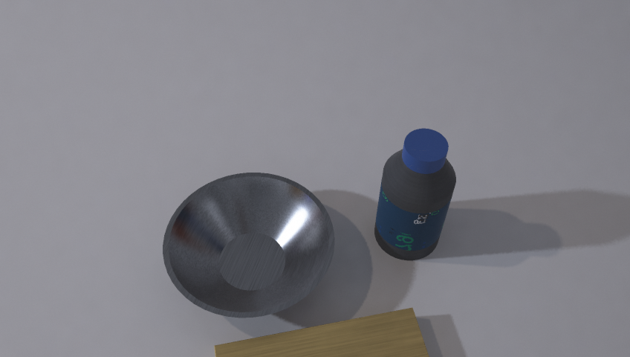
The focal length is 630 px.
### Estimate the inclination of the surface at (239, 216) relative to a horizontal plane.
40°

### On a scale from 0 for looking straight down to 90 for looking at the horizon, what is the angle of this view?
38°

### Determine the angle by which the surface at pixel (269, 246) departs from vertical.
90°

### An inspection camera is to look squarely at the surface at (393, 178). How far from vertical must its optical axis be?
58°

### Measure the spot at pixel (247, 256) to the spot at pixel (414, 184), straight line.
148 mm

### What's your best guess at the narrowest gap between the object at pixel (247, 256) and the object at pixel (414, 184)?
37 mm

